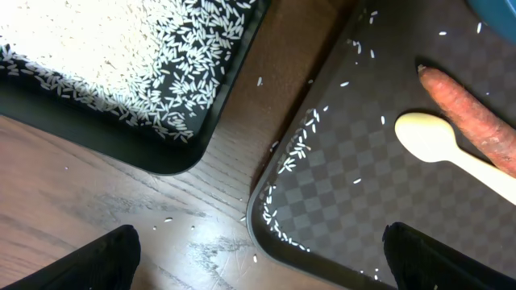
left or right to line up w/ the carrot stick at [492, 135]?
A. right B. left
A

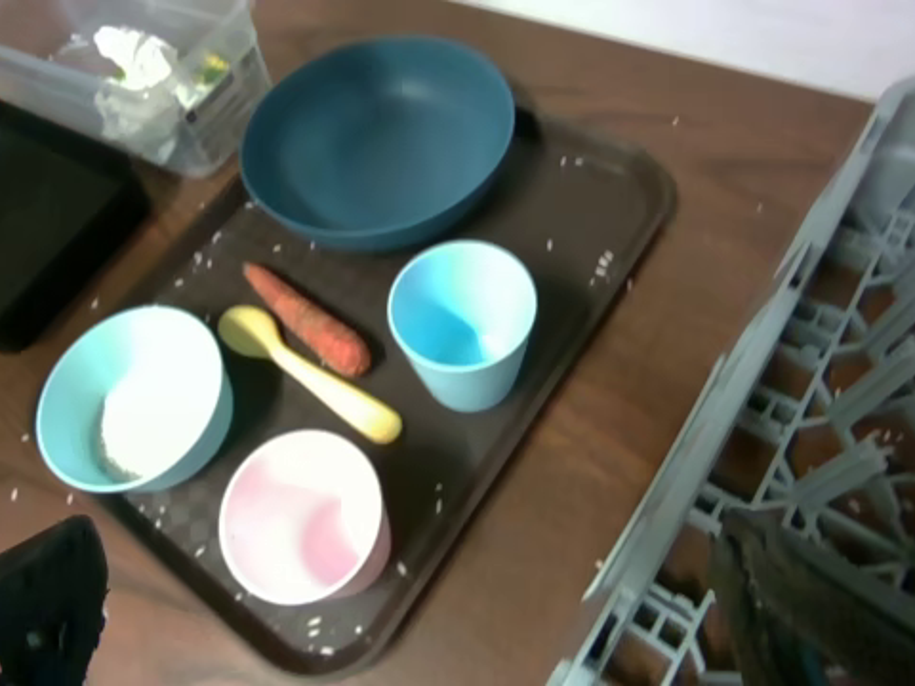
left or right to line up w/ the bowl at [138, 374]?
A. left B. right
A

